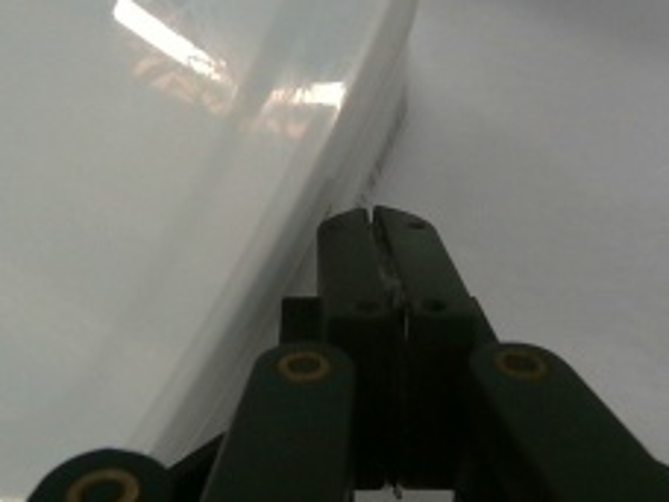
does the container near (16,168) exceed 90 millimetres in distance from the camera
Yep
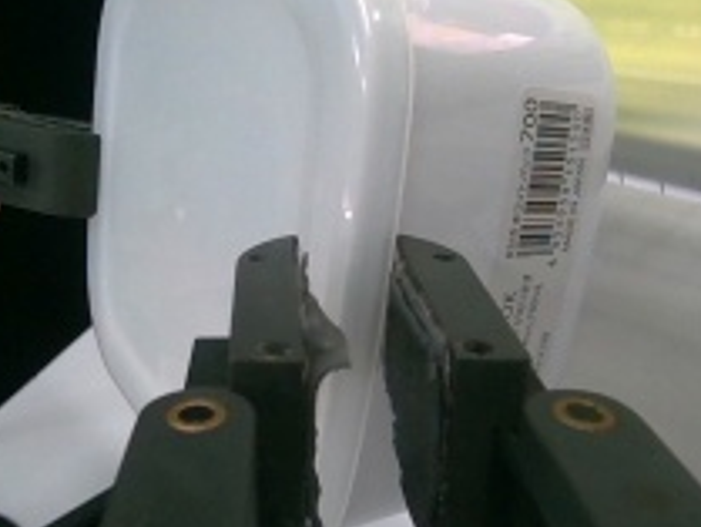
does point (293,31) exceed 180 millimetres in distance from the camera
Nope
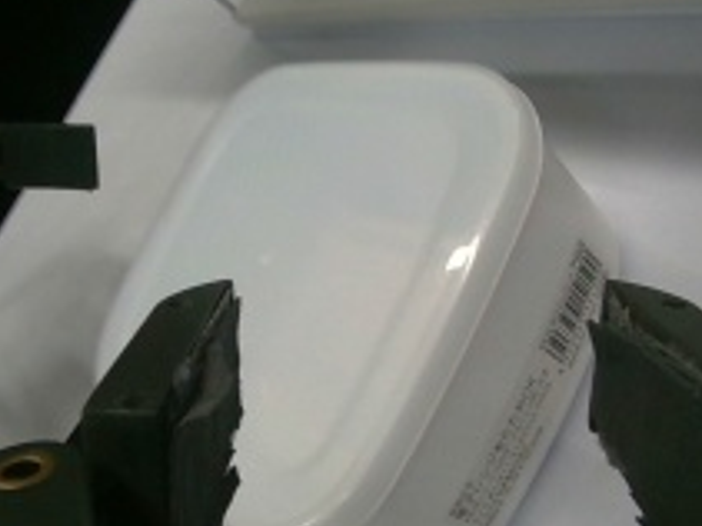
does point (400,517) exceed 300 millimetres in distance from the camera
Nope
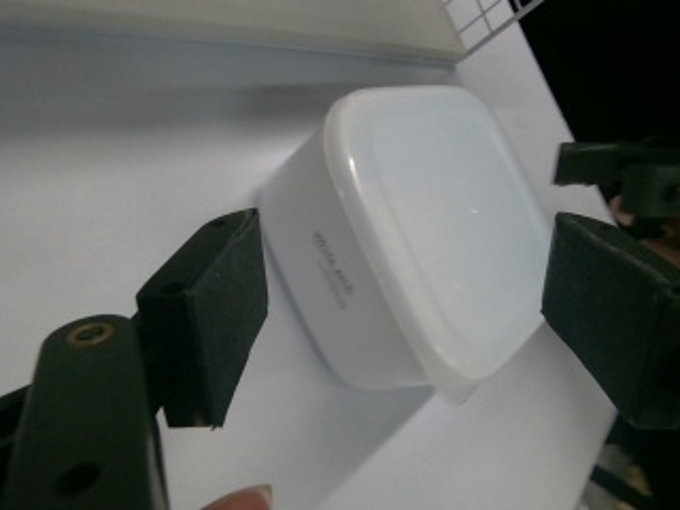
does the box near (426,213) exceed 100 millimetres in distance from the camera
Yep
